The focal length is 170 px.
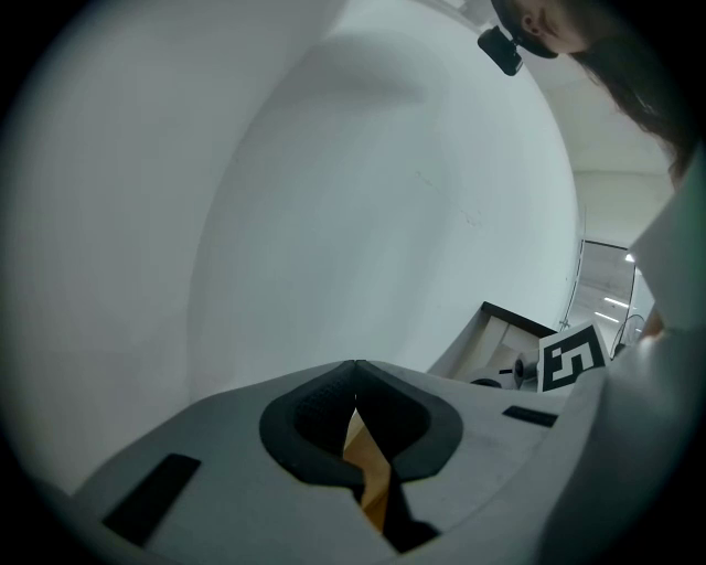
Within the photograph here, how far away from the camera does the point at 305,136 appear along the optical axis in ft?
0.571

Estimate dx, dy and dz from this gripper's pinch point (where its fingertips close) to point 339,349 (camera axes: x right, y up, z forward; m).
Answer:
(-0.032, -0.059, 0.154)

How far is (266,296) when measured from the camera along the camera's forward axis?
0.211 meters

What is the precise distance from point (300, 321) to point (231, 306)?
0.101m

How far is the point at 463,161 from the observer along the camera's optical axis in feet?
0.825

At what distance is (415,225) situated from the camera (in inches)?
9.93

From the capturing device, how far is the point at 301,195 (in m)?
0.194

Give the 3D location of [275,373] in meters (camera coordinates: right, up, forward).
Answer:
(-0.129, -0.153, 0.240)

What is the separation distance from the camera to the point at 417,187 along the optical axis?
0.238 meters

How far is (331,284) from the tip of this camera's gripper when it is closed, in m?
0.139

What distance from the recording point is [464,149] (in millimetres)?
245

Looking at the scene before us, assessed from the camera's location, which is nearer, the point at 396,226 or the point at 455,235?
the point at 396,226

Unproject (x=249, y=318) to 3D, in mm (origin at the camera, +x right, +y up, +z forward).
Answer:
(-147, -52, 211)

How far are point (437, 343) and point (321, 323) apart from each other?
0.889 feet

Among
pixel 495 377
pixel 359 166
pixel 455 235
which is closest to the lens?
pixel 495 377

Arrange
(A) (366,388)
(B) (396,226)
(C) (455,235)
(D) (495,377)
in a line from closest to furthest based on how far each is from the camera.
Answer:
1. (A) (366,388)
2. (D) (495,377)
3. (B) (396,226)
4. (C) (455,235)

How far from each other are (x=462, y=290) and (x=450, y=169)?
249mm

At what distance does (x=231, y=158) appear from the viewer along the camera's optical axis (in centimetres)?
15.5

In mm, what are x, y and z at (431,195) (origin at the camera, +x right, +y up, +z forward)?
(133, 145, 249)

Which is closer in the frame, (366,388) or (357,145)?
(366,388)

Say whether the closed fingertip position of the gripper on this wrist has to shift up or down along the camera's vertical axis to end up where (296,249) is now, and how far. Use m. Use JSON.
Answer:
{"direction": "up", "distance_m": 0.095}

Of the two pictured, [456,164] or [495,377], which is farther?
[456,164]

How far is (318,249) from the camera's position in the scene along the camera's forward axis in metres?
0.217

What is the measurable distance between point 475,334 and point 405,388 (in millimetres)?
474

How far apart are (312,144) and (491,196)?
0.390 metres

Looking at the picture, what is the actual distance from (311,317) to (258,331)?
8.2 centimetres

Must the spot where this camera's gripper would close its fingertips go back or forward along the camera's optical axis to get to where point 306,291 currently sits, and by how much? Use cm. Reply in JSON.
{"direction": "forward", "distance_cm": 11.6}
